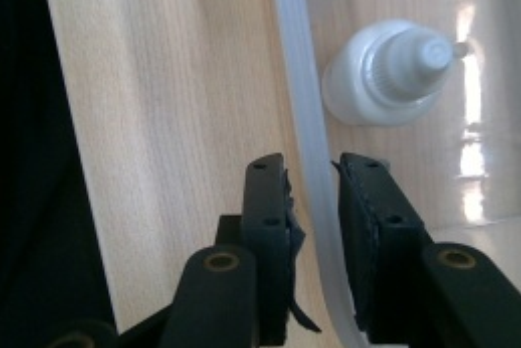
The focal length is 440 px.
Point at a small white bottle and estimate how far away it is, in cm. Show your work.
Location: (383, 77)
Edge pixels: (365, 124), (406, 21)
Span in pixels = √((406 - 365)² + (124 - 21)²) = 111 px
Real span ≈ 2.9 cm
Distance from the camera = focal length · real span / span in pixels = 440 · 2.9 / 111 = 11.5 cm
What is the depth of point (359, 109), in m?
0.123
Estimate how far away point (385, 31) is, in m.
0.115
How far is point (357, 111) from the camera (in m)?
0.125
